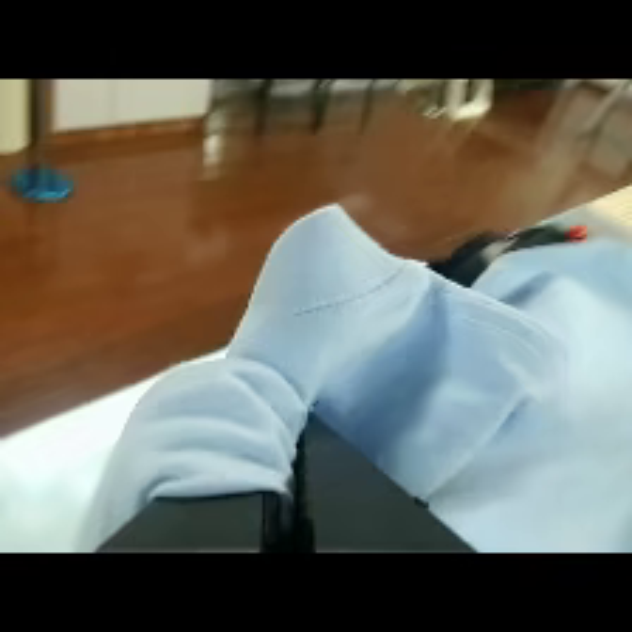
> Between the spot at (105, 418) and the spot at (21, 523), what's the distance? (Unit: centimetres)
17.5
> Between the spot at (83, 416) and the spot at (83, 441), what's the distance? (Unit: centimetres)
4.3
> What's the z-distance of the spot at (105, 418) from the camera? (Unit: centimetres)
86.2
